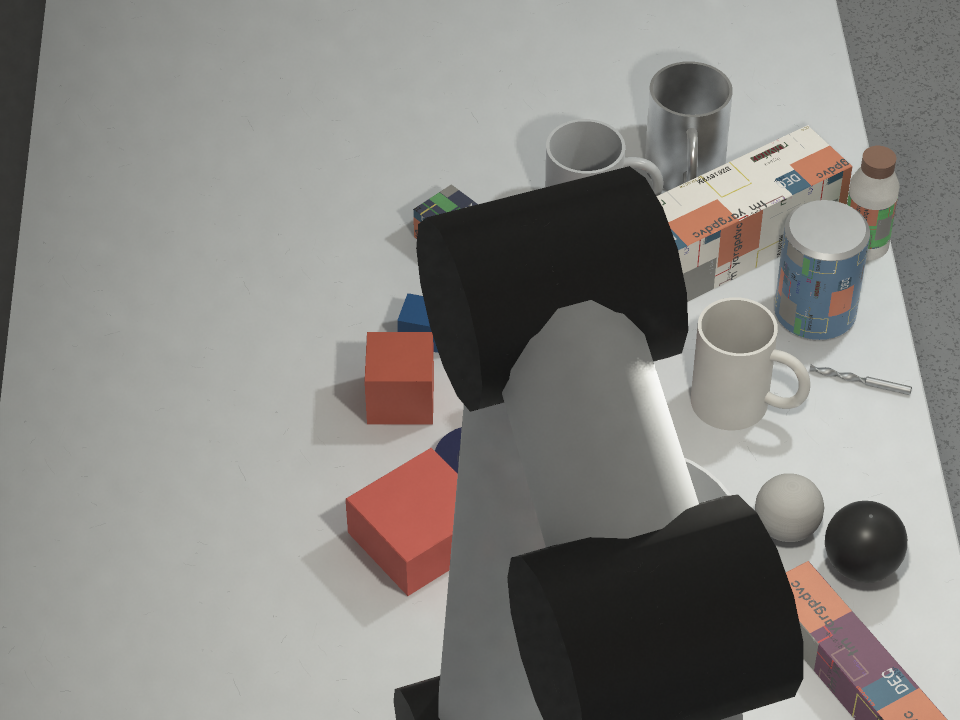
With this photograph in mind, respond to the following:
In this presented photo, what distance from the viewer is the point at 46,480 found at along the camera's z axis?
2.037 meters

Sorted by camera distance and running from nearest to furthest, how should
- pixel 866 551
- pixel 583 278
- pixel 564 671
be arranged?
pixel 564 671
pixel 583 278
pixel 866 551

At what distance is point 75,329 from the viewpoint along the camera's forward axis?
7.063 ft

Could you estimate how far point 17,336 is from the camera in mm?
2148

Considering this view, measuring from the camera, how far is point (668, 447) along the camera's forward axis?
1190mm

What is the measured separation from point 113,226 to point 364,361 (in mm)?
294

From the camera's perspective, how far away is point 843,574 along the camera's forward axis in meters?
1.941

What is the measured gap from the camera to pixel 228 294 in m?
2.181

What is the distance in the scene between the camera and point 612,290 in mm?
1218

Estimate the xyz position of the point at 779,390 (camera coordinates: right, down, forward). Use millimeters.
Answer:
(262, 27, 2102)

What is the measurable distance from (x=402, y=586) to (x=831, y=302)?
0.463 metres

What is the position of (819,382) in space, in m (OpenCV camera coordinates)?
(0.298, 0.020, 2.108)

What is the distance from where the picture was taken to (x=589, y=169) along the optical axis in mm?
2243

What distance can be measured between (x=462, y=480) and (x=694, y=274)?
2.569 feet

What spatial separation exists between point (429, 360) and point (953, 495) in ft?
3.828

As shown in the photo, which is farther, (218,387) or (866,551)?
(218,387)

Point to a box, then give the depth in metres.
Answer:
(749, 206), 2.145 metres

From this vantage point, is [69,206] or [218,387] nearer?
[218,387]
